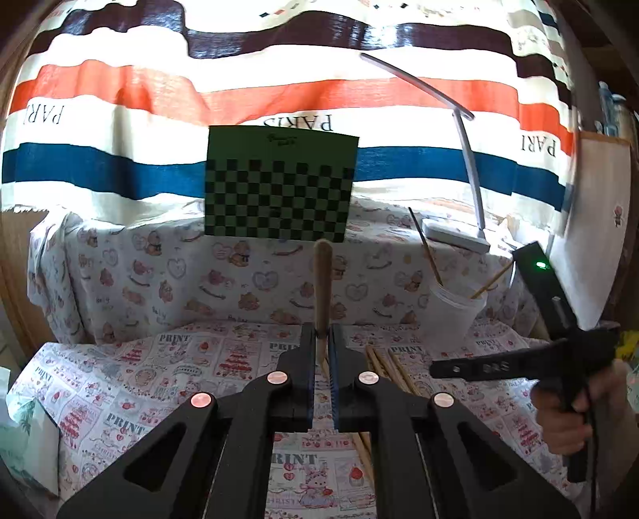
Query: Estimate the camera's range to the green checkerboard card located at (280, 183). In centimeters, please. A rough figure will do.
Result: 26cm
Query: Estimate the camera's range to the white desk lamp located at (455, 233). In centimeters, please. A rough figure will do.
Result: 37cm
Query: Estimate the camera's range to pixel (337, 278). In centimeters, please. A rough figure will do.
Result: 35cm
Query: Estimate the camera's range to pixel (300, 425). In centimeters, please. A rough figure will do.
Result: 6cm
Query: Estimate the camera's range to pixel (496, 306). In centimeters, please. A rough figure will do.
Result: 43cm
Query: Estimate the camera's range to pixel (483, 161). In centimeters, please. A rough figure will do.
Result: 33cm
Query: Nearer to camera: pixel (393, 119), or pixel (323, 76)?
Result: pixel (323, 76)
